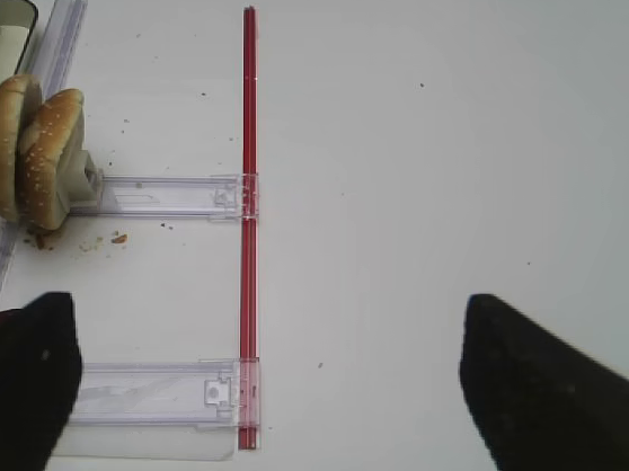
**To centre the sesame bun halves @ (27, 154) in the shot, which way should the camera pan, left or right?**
left

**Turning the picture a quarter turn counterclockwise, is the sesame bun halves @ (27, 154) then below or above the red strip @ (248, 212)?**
below

